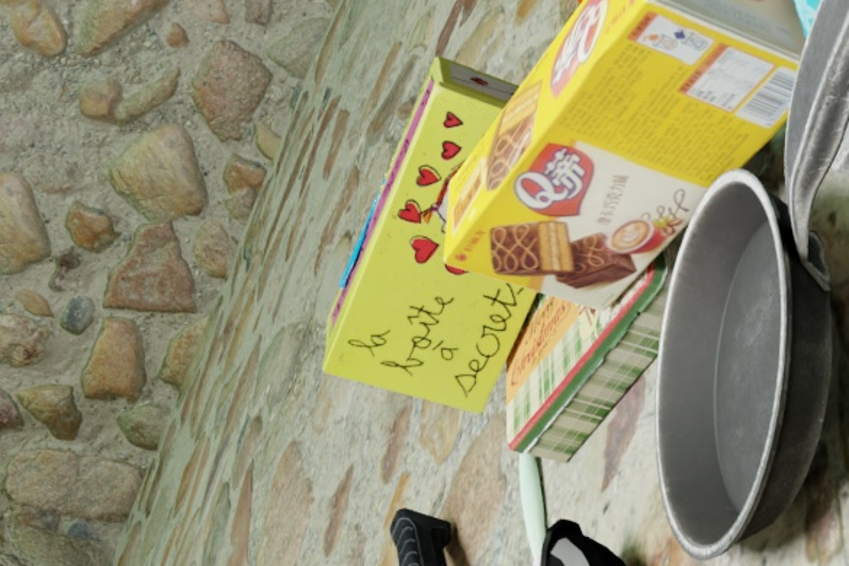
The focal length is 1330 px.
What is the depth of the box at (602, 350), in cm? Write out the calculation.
Opposite edges: (677, 244), (507, 444)
True span ≈ 17.1 cm
Apparent span = √((677 − 507)² + (444 − 244)²) = 262 px
Depth = focal length × true span / apparent span = 1330 × 17.1 / 262 = 86.8 cm
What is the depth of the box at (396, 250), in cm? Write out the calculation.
Opposite edges: (511, 83), (394, 392)
True span ≈ 22.7 cm
Apparent span = √((511 − 394)² + (392 − 83)²) = 330 px
Depth = focal length × true span / apparent span = 1330 × 22.7 / 330 = 91.5 cm
